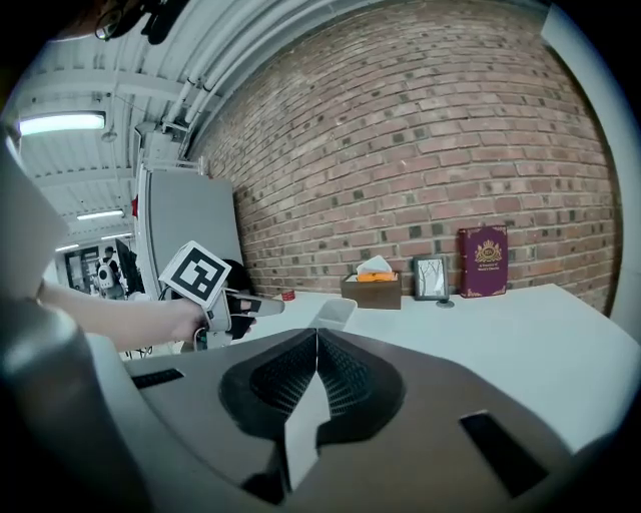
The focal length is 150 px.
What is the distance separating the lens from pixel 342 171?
580mm

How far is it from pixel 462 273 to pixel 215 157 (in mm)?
1856

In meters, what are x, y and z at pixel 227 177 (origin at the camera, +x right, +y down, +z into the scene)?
(-0.726, -0.581, 1.020)

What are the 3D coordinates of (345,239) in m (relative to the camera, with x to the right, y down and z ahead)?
(0.100, -0.050, 0.623)

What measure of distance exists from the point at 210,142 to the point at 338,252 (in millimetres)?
1725

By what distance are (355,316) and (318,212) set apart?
445 mm

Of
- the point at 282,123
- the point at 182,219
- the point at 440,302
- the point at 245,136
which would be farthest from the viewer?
the point at 245,136

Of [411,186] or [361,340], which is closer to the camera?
[361,340]

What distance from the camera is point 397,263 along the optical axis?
1.737 feet

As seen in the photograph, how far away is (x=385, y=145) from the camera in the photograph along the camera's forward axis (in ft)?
1.568

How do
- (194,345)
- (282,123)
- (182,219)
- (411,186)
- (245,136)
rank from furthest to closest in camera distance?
(245,136)
(282,123)
(182,219)
(411,186)
(194,345)

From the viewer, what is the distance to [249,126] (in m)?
0.828

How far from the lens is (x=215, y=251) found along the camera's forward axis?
2.508ft

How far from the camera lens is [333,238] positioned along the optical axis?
0.649 metres

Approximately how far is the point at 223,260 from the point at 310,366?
2.790 feet

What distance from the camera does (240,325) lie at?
0.223 metres

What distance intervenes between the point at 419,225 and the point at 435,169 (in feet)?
0.671

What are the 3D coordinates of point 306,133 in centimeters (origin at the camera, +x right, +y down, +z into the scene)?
(-6.6, -57.0, 62.8)

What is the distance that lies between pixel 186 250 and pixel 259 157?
0.894 metres

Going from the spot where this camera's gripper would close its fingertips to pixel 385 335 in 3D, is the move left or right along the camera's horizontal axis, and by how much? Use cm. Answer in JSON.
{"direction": "right", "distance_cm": 16.6}

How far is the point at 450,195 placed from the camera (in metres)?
0.401

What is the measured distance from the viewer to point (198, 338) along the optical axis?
0.161 m

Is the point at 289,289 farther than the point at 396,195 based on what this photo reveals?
Yes

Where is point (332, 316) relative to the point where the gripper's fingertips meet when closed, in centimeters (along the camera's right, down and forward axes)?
(3.7, 11.6, 27.8)

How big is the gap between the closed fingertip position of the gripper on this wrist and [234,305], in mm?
150

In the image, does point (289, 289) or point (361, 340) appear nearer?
point (361, 340)

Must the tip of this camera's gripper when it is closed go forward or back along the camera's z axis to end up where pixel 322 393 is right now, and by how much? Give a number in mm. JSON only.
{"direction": "forward", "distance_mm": 100}
